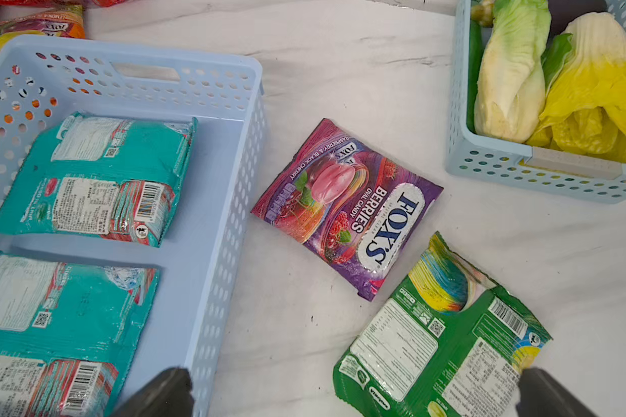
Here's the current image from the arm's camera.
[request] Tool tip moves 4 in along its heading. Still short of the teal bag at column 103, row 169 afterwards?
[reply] Yes
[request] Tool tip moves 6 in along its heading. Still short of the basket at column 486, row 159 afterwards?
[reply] Yes
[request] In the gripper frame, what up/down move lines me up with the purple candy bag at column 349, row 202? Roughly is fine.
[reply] 3 in down
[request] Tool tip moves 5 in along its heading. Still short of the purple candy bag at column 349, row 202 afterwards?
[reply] Yes
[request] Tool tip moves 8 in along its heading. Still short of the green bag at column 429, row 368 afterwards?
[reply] No
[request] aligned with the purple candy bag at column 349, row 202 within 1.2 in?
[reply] No
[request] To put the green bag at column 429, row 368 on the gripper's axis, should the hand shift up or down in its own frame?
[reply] Down
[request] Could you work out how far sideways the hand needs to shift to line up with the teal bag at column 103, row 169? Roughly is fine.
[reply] 10 in left
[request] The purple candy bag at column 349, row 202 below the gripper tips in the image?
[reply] No
